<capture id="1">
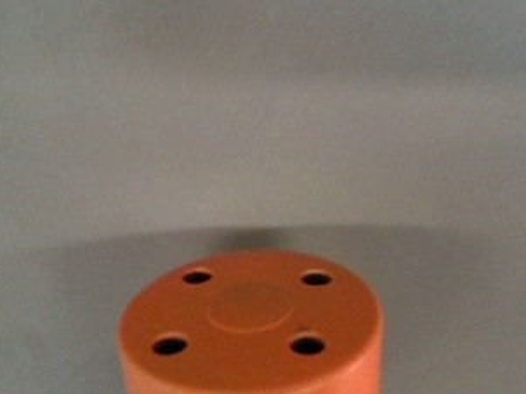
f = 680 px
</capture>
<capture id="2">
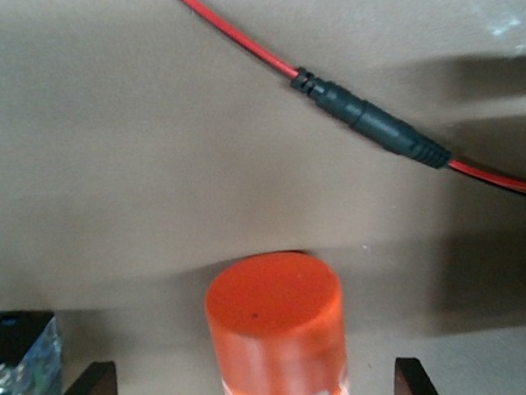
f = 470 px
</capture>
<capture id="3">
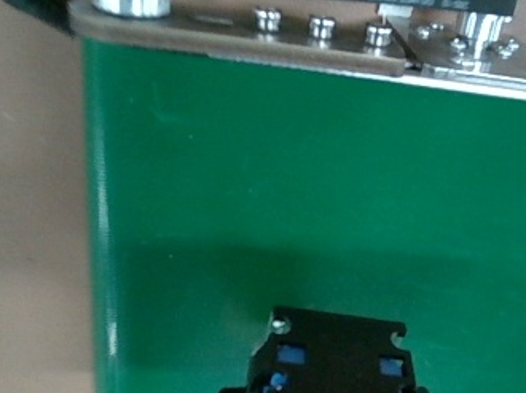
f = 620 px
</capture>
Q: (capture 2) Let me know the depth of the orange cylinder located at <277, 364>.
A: 14.6 centimetres
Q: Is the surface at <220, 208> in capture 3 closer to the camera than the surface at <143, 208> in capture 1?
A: No
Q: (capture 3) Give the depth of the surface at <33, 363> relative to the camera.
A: 29.0 centimetres
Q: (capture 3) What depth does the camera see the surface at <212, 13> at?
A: 16.0 centimetres
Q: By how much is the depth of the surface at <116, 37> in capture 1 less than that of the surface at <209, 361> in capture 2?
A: 7.0 centimetres
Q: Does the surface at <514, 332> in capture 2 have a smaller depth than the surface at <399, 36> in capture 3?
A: No
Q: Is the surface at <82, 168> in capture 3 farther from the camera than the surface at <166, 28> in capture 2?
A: Yes
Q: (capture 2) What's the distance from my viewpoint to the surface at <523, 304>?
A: 19.4 centimetres
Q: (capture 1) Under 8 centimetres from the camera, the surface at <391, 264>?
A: No
